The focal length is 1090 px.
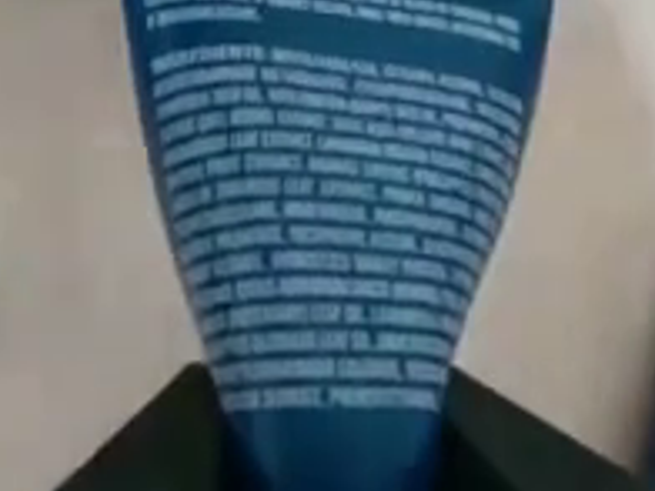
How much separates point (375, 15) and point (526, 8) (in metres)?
0.014

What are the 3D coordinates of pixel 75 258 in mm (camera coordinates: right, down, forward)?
(-44, 2, 187)

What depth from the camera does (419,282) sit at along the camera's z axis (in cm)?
8.2

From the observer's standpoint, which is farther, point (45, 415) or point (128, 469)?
point (45, 415)

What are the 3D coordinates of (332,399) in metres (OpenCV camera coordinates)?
(0.000, 0.011, 0.079)

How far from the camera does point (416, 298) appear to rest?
0.082m

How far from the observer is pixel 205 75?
81 mm

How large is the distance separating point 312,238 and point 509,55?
2.3 centimetres

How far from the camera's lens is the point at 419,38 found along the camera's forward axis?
3.32 inches

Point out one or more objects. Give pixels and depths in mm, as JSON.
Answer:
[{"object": "dark blue tube", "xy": [329, 145], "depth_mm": 81}]

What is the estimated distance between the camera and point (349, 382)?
0.262ft

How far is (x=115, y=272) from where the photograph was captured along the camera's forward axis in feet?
0.613

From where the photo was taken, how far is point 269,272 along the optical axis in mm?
80

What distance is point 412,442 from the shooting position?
8.1cm

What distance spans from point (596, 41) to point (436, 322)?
14.1cm

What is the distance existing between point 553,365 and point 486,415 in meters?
0.101

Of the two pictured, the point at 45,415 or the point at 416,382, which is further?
the point at 45,415
